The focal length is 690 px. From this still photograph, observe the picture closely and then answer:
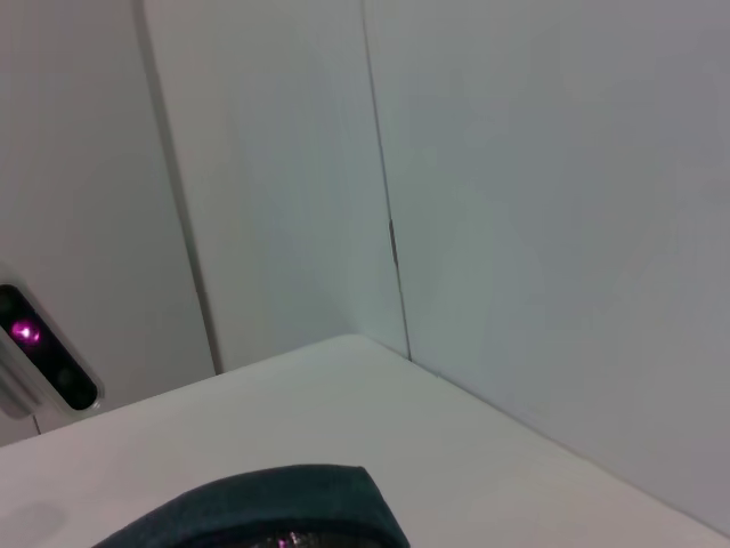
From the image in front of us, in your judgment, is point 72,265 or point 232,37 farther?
point 72,265

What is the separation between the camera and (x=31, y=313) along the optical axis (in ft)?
1.13

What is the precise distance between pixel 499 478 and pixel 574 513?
0.204ft

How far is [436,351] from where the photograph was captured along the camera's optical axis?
0.66 meters

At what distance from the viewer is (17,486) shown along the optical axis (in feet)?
1.89

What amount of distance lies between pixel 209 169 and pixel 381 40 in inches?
22.28

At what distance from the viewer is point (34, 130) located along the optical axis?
1.26 meters

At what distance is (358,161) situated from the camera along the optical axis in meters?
0.68

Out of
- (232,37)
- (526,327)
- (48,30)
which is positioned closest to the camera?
(526,327)

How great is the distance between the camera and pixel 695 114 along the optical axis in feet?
1.23

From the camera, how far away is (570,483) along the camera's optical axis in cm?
50.1

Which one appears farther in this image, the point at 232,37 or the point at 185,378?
the point at 185,378

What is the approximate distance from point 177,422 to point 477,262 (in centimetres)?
31.8

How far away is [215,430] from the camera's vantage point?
0.63 m

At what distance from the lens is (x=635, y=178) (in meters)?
0.42

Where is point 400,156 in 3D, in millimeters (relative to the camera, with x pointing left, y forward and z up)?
(-25, 619, 107)

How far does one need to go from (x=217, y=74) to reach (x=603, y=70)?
64.9cm

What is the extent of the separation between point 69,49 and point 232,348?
2.009 feet

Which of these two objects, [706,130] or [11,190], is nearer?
[706,130]

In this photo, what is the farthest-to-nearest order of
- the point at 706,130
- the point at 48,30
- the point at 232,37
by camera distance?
the point at 48,30 → the point at 232,37 → the point at 706,130

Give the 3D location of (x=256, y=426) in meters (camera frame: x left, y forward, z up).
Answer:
(0.105, 0.627, -0.135)

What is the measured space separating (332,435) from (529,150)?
11.45 inches

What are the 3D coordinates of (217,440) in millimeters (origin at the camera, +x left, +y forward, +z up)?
(137, 612, -144)
